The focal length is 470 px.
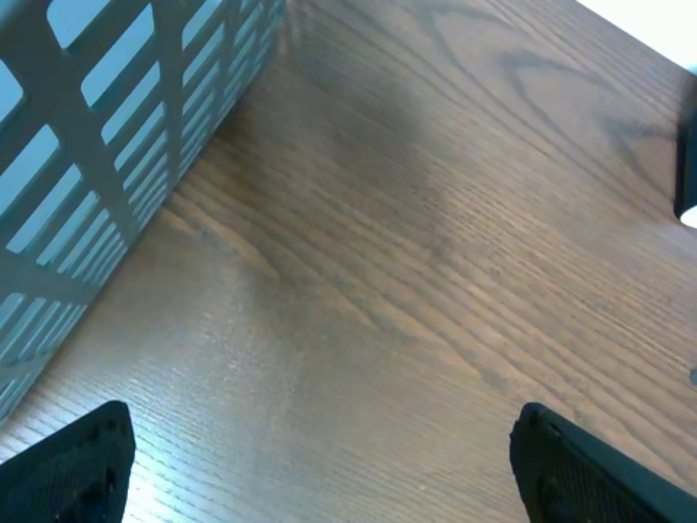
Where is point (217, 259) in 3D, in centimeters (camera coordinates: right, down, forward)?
(-8.9, -0.1, 31.2)

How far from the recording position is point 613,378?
0.38m

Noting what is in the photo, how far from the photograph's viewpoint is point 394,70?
376mm

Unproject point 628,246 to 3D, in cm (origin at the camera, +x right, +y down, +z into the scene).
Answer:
(23.2, -1.3, 40.5)

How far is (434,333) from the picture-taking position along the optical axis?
0.34 metres

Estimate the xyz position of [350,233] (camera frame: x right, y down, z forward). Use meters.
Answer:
(0.001, -0.020, 0.341)

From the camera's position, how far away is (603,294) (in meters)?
0.39

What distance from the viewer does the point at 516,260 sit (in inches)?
14.69

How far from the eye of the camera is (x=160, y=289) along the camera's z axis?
0.980ft

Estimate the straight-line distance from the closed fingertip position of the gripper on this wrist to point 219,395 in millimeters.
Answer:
222

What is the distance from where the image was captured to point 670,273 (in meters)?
0.41

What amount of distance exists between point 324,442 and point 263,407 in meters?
0.05

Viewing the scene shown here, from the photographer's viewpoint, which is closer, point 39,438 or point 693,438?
point 39,438

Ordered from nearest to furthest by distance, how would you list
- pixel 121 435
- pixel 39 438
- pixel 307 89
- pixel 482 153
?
pixel 121 435 < pixel 39 438 < pixel 307 89 < pixel 482 153

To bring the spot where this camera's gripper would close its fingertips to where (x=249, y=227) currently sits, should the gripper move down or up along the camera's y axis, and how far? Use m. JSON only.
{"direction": "up", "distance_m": 0.057}

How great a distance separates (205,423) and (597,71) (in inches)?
17.20

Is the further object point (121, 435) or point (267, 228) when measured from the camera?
point (267, 228)

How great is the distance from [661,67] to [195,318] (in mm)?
472

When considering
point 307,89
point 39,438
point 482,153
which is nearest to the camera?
point 39,438

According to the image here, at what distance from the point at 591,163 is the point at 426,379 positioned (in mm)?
237

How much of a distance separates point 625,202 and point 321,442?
1.052 feet

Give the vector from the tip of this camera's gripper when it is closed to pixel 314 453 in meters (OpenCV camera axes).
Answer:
(-0.016, 0.092, 0.211)

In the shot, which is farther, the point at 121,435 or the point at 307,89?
the point at 307,89

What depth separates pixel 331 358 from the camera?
32.0 cm

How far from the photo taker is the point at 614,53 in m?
0.44

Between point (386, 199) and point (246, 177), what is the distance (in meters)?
0.10

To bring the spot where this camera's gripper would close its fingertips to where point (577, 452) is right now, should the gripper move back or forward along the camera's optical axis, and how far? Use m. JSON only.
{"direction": "back", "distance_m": 0.022}
